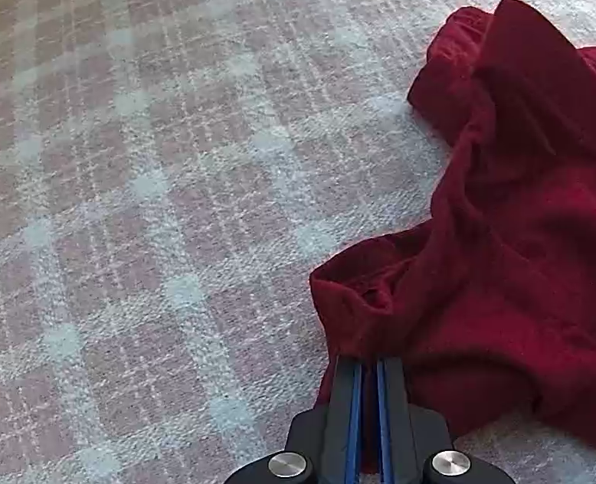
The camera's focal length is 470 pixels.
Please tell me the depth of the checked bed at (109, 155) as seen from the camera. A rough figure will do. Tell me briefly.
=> About 16 cm.
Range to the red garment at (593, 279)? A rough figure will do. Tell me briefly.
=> The camera is 14 cm from the red garment at (593, 279).
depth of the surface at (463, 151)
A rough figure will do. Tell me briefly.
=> 14 cm from the camera.
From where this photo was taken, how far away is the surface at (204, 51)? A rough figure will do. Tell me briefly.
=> Roughly 18 cm.
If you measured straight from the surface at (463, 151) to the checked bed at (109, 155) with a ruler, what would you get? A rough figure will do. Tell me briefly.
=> roughly 12 cm
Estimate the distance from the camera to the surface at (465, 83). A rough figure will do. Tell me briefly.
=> Roughly 16 cm from the viewpoint.
